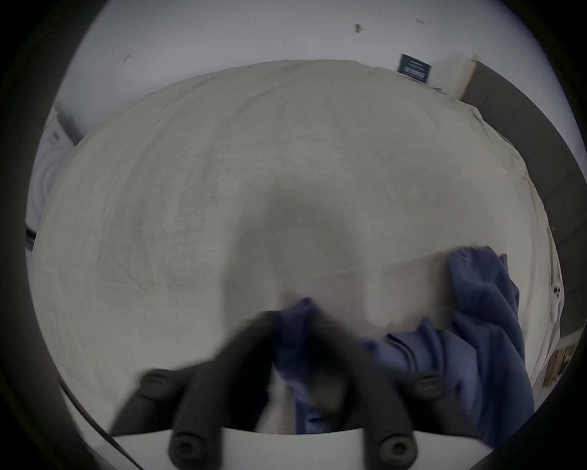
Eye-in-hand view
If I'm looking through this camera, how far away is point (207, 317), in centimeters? 10.9 centimeters
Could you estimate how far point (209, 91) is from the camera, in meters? 0.279 meters
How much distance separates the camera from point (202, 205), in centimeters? 14.5 centimeters
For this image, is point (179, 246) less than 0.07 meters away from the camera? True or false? false
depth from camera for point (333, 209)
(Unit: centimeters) 14.4 centimeters
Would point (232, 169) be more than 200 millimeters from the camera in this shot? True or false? false
